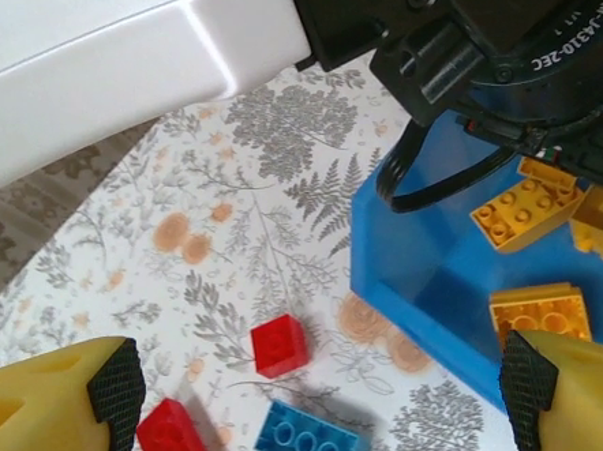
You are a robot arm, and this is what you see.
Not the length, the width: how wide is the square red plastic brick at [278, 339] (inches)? 1.4 inches.
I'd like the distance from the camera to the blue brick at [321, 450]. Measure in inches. 12.2 inches.
